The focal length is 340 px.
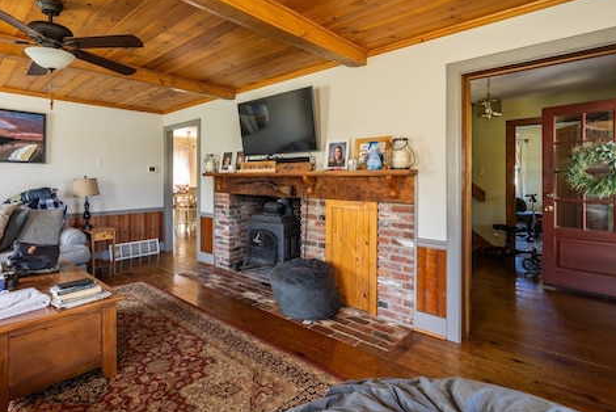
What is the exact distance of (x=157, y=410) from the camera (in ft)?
6.24

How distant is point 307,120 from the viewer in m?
3.44

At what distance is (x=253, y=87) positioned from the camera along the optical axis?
13.4 feet

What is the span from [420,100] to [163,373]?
2709 millimetres

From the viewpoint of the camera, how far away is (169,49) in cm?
290

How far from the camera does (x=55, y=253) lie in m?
2.63

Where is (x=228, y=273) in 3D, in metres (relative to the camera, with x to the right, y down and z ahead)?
(-1.02, 0.84, 4.39)

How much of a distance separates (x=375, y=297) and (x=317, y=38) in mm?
2206

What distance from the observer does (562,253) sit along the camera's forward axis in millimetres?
3936

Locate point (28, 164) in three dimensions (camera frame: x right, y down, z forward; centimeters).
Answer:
(-369, -55, 434)

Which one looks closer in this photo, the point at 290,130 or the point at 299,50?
the point at 299,50

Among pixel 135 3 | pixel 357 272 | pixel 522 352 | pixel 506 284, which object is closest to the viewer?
pixel 135 3

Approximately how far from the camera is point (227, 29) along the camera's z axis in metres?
2.51

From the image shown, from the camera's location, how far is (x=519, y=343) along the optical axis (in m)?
2.75

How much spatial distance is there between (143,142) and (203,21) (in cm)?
361

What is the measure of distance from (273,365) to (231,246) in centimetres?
237

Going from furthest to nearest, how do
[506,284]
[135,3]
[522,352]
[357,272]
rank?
[506,284] → [357,272] → [522,352] → [135,3]

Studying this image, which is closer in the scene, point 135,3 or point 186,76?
point 135,3

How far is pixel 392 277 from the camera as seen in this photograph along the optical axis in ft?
9.98

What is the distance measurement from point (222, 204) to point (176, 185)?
4926mm

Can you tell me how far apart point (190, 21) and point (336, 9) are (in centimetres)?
105

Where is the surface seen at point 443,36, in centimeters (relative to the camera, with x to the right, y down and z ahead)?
(105, -133, 263)
